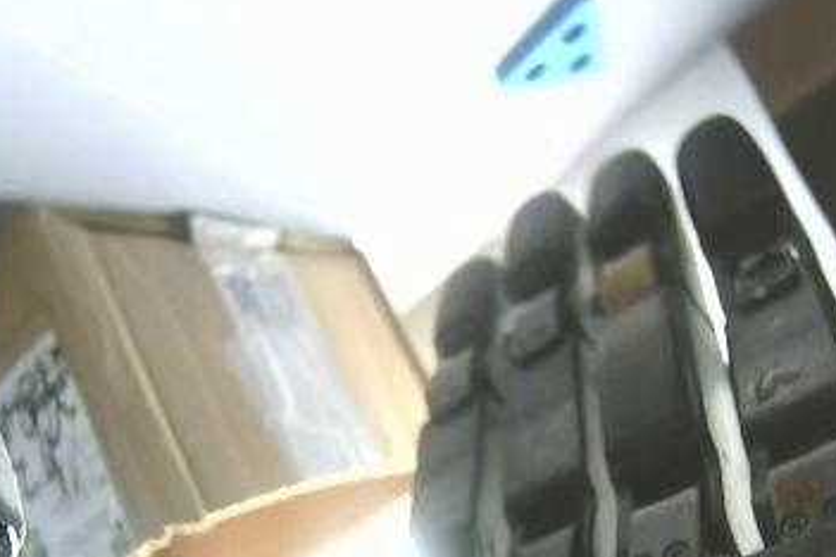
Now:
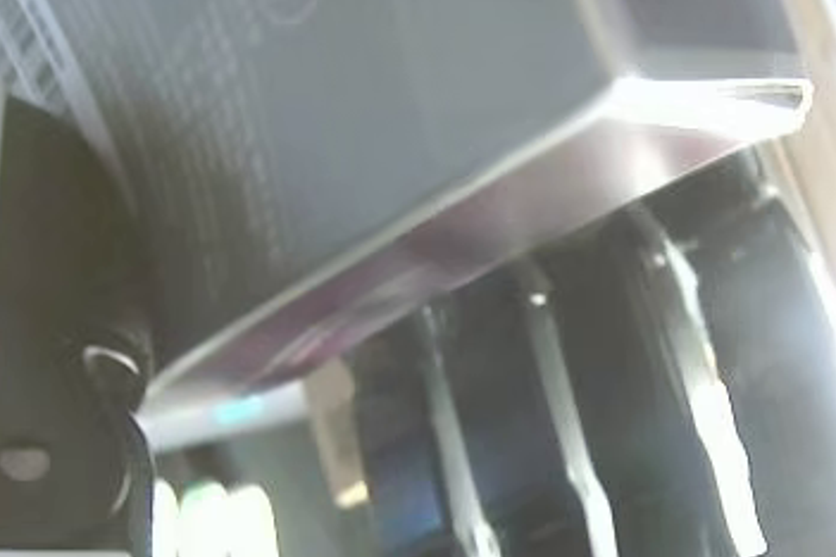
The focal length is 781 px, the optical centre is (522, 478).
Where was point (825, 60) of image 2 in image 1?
[219, 341]
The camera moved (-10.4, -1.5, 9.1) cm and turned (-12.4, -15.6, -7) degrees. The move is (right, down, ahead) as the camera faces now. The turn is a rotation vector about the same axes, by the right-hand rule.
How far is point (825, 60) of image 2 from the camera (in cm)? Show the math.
Same point in image 1: (219, 341)
Lens distortion: small
Without the rotation = (219, 341) rotated by (12.4, 15.6, 7) degrees = (463, 147)
Shift in x = 463 − 825 = -362 px
Pixels from centre = 463 − 522 = -59 px
Depth = (focal length × move right − pixels from centre × move ahead) / shift = (781 × (-10.4) − (-59) × 9.1) / (-362) = (-8122.4 − (-536.9)) / (-362) = -7585.5 / (-362) = 21.0 cm
